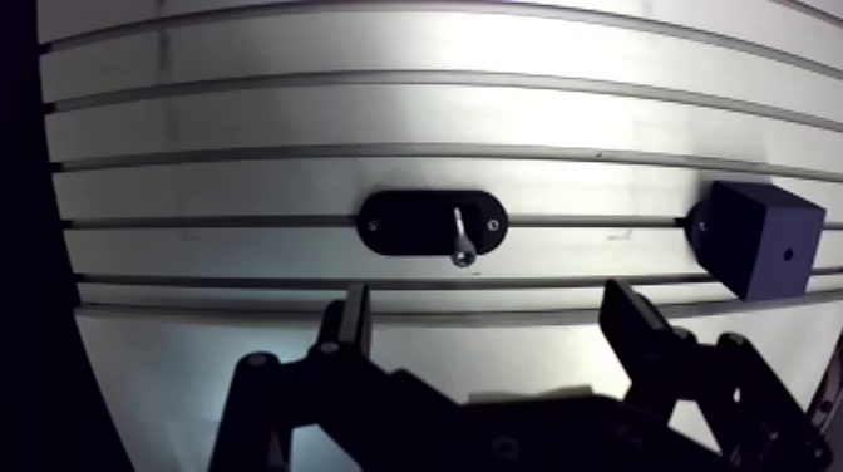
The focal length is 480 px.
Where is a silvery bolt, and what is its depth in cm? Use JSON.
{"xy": [462, 239], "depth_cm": 29.7}
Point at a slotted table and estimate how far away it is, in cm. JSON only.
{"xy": [375, 112], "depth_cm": 31.2}
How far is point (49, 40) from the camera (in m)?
0.281
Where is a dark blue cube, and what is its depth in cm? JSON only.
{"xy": [757, 239], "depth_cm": 27.6}
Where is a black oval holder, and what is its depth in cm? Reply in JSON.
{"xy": [414, 224], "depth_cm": 32.3}
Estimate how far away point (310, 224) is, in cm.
34.3
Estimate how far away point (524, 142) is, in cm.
31.9
